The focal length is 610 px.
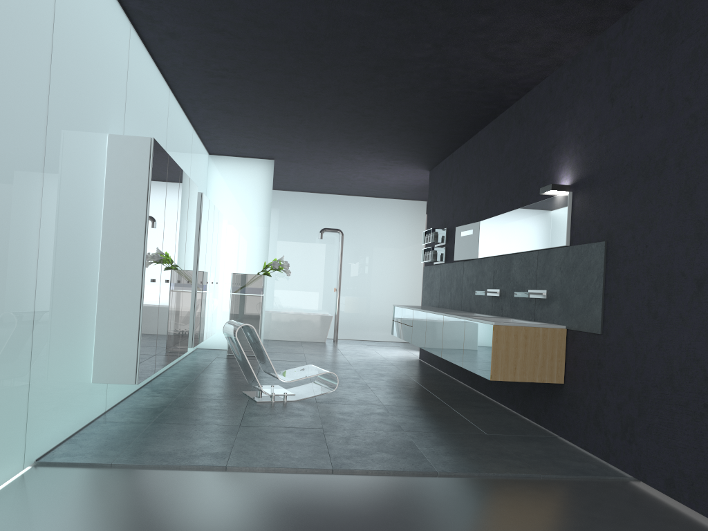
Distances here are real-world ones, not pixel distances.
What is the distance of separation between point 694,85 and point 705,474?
2613 millimetres

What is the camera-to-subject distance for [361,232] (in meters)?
16.1

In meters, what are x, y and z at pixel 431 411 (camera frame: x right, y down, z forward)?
(0.87, 1.49, 6.88)

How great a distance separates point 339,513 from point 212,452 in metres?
1.47

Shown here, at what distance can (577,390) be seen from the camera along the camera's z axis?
5.66m

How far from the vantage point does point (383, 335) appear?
16.1 meters

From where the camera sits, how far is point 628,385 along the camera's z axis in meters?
4.84

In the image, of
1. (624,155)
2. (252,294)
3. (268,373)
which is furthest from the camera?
(252,294)

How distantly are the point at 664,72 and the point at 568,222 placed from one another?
1.73m

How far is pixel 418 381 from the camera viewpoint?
30.2 feet

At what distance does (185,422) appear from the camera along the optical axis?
224 inches

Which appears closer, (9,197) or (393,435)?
(9,197)

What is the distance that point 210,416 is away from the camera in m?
5.97

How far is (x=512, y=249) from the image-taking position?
24.3 feet

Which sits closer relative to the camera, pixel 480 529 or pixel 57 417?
pixel 480 529

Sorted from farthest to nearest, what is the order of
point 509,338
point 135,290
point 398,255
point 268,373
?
point 398,255 → point 268,373 → point 509,338 → point 135,290

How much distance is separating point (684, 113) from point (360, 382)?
18.4ft

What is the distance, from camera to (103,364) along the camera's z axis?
5.42m

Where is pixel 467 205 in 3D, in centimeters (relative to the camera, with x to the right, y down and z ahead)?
(177, -114, 955)

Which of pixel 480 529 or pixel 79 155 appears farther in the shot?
pixel 79 155

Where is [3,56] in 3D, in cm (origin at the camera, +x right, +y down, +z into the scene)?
(-197, -125, 345)

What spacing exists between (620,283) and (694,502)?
69.4 inches

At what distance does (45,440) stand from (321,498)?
210 cm
